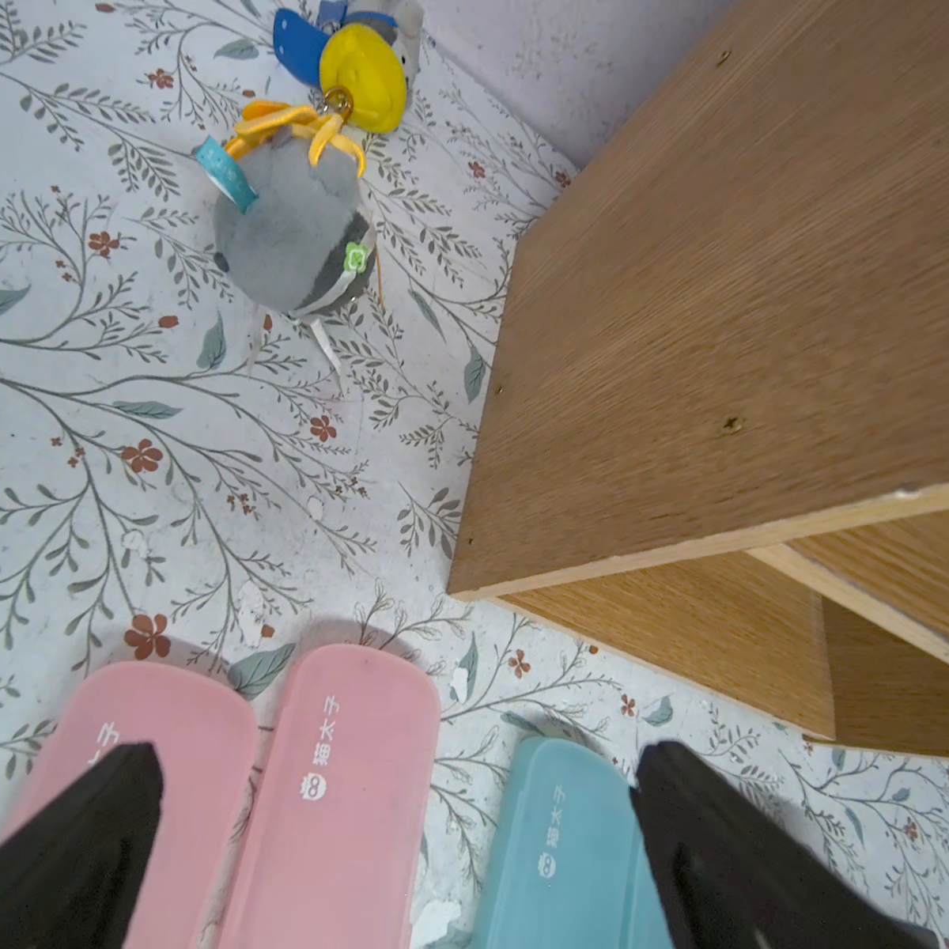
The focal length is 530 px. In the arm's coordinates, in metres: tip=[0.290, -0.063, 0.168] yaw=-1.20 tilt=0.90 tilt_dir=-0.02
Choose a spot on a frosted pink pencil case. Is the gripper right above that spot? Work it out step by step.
Frosted pink pencil case: pixel (341, 805)
Going straight down, the gripper lands at: (258, 713)
Error right in the picture ≈ 0.035 m
Error up in the picture ≈ -0.033 m
Picture right, in the arm's axes = (cos(yaw), sin(yaw)) = (cos(-1.20), sin(-1.20)) = (0.362, -0.932)
Picture up, in the arm's axes = (-sin(yaw), cos(yaw)) = (0.932, 0.362)
Move = error right * picture right + error up * picture up = 0.035 * (0.362, -0.932) + (-0.033) * (0.932, 0.362) = (-0.018, -0.045) m
Target = tip + move = (0.290, -0.063) + (-0.018, -0.045) = (0.272, -0.108) m
Distance to move = sqrt((-0.018)^2 + (-0.045)^2) = 0.048 m
Lined up (within 0.02 m)? 0.048 >= 0.02, so no
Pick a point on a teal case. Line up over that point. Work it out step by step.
Teal case: pixel (568, 894)
Going straight down, the gripper lands at: (258, 713)
Error right in the picture ≈ 0.159 m
Error up in the picture ≈ -0.083 m
Picture right, in the arm's axes = (cos(yaw), sin(yaw)) = (cos(-1.20), sin(-1.20)) = (0.362, -0.932)
Picture up, in the arm's axes = (-sin(yaw), cos(yaw)) = (0.932, 0.362)
Move = error right * picture right + error up * picture up = 0.159 * (0.362, -0.932) + (-0.083) * (0.932, 0.362) = (-0.020, -0.178) m
Target = tip + move = (0.290, -0.063) + (-0.020, -0.178) = (0.270, -0.241) m
Distance to move = sqrt((-0.020)^2 + (-0.178)^2) = 0.179 m
Lined up before the move (within 0.02 m)? 0.179 >= 0.02, so no
